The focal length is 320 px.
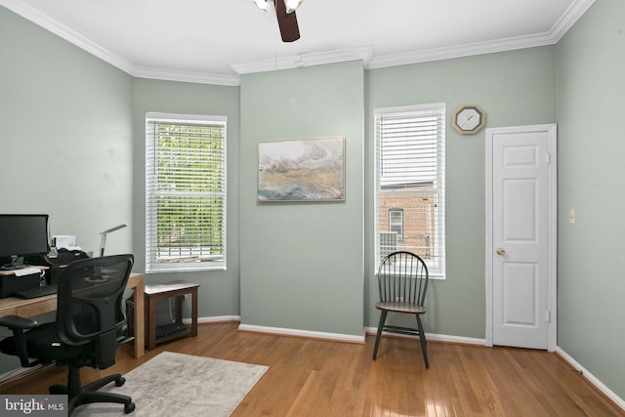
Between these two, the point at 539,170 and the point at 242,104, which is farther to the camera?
the point at 242,104

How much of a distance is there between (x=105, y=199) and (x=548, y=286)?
457 centimetres

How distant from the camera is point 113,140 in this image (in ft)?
11.6

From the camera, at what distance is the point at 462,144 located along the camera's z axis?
10.8 ft

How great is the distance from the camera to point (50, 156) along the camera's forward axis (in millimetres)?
2822

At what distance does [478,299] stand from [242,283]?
8.32ft

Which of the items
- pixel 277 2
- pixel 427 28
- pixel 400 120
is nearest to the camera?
pixel 277 2

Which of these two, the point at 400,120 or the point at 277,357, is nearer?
the point at 277,357

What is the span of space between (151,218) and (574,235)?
4357 mm

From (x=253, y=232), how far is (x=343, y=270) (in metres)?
1.11

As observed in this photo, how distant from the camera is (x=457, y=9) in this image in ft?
8.77

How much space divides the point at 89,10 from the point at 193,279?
2858 millimetres

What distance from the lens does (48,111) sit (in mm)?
2801

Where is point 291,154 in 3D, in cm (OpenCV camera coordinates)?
(-23, -59, 352)

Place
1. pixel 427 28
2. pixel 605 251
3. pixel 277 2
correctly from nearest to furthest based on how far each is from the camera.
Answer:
pixel 277 2, pixel 605 251, pixel 427 28

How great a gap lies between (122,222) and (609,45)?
4.72 metres

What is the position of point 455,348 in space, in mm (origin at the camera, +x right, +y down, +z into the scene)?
(1425, 1391, 3172)

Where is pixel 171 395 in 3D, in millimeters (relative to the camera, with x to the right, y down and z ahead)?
(-1036, 1370, 2338)

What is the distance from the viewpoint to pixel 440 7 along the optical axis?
2.64 meters

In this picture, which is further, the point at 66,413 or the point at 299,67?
the point at 299,67

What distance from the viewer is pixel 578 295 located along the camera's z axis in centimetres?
269

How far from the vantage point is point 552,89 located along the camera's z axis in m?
3.08

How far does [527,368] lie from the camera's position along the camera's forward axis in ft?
8.96
